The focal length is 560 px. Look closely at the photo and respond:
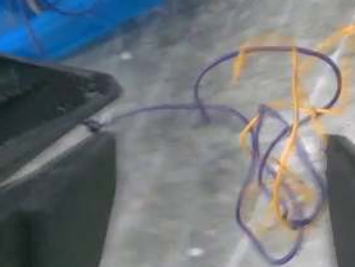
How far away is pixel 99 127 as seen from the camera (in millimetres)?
406

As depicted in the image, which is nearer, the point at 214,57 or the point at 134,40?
the point at 214,57

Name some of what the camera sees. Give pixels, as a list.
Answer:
- cables [280, 180]

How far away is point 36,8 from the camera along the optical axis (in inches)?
16.88

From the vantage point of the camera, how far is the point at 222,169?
1.143 ft

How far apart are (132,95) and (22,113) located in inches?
5.22

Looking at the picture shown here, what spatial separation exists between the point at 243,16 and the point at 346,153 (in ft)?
0.787

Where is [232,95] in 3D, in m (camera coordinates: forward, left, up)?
(0.348, -0.035, 0.024)

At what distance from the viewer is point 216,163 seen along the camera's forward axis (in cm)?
35.1

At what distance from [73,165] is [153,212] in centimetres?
26.0

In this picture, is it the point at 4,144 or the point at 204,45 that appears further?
the point at 204,45

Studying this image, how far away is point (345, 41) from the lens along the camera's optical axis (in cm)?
31.0

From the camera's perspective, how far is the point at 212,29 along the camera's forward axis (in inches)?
14.18

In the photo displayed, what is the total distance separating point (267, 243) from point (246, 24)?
134mm

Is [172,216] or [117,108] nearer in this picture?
[172,216]

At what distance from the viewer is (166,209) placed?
0.369 meters

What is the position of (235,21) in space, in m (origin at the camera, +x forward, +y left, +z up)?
(0.351, -0.037, 0.072)

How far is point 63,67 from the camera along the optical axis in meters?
0.281
